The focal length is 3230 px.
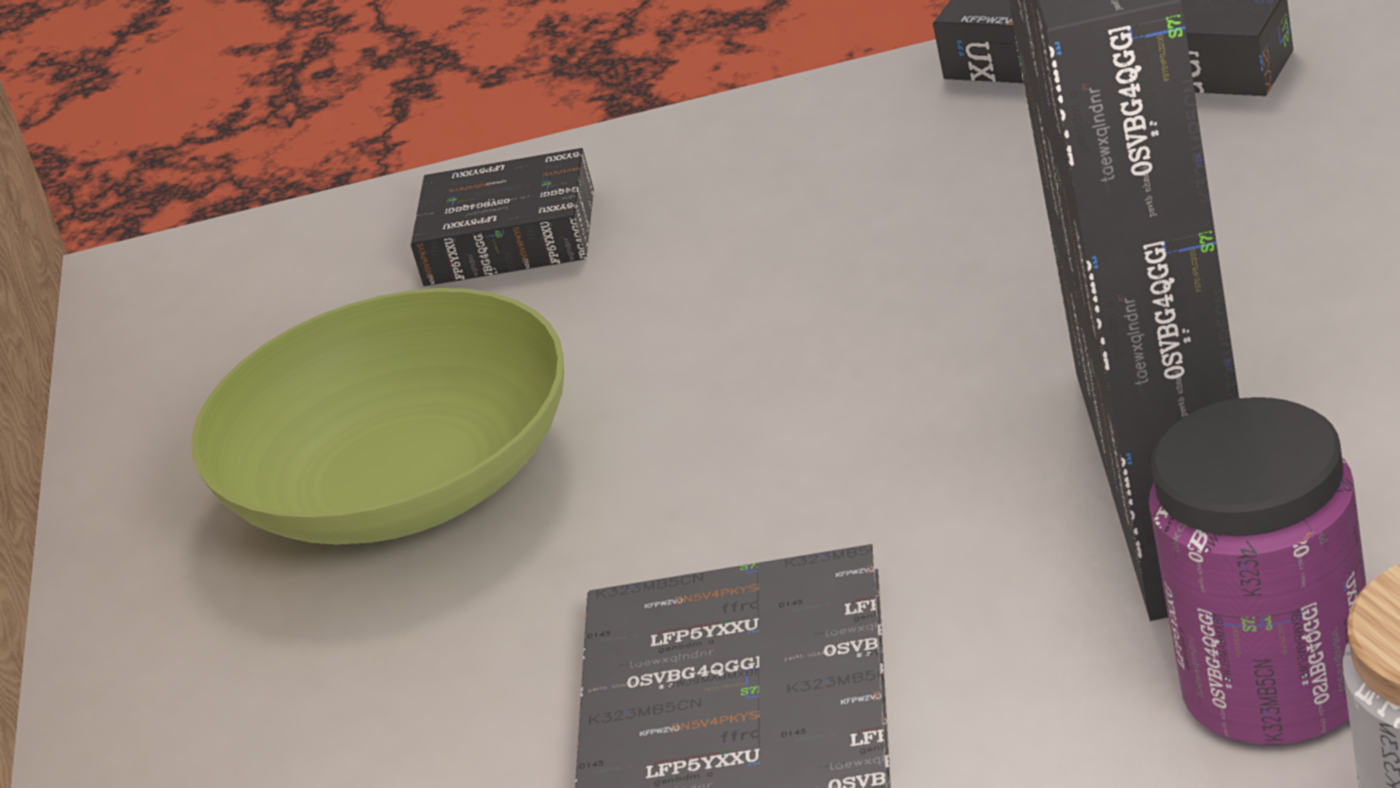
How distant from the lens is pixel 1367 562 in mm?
1354

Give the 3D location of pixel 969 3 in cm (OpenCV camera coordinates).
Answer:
(14.6, -21.1, 174.8)

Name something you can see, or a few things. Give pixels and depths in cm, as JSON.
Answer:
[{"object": "jar", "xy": [1258, 566], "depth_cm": 121.7}, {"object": "bowl", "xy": [381, 415], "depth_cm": 159.8}]

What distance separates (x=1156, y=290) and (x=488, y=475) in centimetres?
35.6

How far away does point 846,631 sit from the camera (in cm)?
136.7

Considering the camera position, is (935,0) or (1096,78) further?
(935,0)

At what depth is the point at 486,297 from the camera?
5.210ft

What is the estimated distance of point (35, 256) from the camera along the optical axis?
1739 mm

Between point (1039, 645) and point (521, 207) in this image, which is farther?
point (521, 207)

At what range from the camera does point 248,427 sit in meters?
1.577

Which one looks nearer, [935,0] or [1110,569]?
[1110,569]

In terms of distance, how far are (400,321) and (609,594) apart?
25.0 cm

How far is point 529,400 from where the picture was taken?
5.118ft

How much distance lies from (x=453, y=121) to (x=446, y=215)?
1508 mm

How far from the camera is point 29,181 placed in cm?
177.0

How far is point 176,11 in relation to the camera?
3.534 meters

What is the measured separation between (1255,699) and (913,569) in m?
0.206

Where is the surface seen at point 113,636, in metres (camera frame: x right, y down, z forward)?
(-0.273, 0.113, 1.503)
